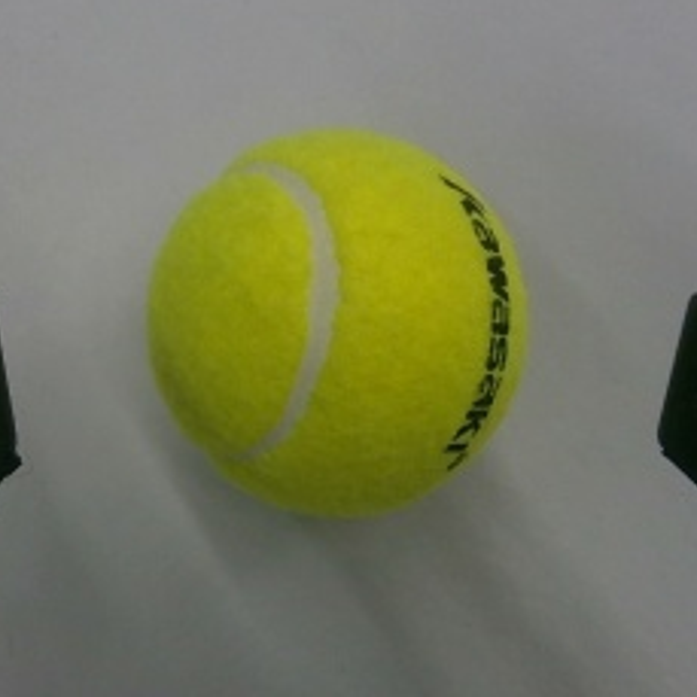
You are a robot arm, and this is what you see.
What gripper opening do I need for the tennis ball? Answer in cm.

6.0

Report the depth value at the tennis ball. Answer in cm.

9.2

